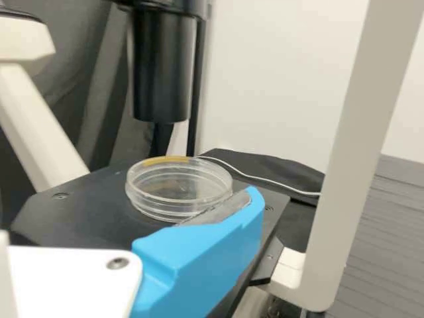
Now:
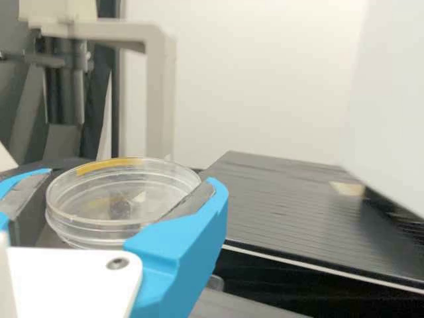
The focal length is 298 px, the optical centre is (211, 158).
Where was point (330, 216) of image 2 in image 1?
out of view
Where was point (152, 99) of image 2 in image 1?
[373, 88]
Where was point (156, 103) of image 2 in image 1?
[382, 98]
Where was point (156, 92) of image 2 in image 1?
[389, 72]
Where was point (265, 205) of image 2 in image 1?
out of view
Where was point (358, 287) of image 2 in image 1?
out of view
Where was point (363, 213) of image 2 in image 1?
out of view
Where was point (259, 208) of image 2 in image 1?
out of view
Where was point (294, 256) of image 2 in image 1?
out of view
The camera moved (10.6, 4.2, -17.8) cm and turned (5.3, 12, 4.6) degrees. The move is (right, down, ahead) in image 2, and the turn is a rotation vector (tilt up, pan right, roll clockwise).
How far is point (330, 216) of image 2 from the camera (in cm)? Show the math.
Match in image 1: out of view, so can't triangulate
Depth ≈ 39.5 cm
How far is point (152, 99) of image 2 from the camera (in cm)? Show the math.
Match in image 1: (373, 88)
Lens distortion: small
Without the rotation = (373, 88) rotated by (-5.3, -12, -4.6) degrees = (293, 112)
Disparity in x = 293 − 152 = 141 px
Pixels from centre = 293 − 211 = 82 px
Depth = (focal length × move right − pixels from centre × move ahead) / disparity = (298 × 10.6 − 82 × (-17.8)) / 141 = (3158.8 − (-1459.6)) / 141 = 4618.4 / 141 = 32.8 cm
